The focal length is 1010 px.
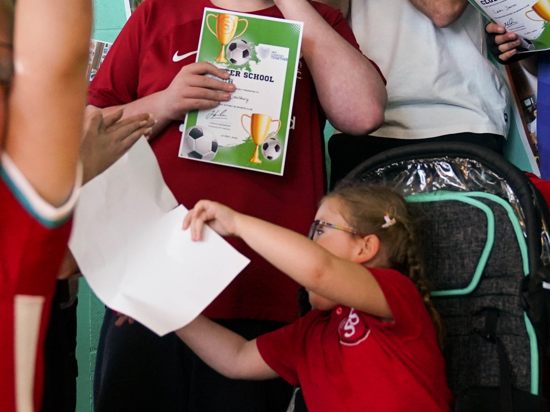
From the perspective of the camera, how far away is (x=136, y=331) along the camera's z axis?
1.93 metres

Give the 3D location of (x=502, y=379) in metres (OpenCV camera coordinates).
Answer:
(0.39, 0.30, 1.73)

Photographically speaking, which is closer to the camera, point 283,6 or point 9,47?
point 9,47

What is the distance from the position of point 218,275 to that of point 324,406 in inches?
14.9

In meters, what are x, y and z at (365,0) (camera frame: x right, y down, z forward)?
(0.23, -0.53, 2.57)

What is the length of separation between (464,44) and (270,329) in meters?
0.94

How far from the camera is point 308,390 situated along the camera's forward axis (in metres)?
1.78

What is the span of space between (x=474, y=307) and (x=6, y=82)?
4.09 ft

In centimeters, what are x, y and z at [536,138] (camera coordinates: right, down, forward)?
(68, -18, 260)

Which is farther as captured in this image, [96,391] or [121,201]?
[96,391]

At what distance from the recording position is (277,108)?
1922 millimetres

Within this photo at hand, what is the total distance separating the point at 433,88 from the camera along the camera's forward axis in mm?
2437

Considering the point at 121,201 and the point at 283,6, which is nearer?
the point at 121,201

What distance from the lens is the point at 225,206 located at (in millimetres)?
1693

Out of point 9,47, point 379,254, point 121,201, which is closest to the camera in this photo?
point 9,47

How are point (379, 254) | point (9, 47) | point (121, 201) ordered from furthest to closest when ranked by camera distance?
point (379, 254) → point (121, 201) → point (9, 47)

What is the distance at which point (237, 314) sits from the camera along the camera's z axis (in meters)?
1.93

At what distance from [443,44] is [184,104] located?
0.85 m

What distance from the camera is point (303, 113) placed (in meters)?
2.05

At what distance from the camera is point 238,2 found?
2.08 m

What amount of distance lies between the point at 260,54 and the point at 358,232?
396 mm

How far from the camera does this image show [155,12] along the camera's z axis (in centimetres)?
208

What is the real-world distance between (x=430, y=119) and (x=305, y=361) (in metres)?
0.87
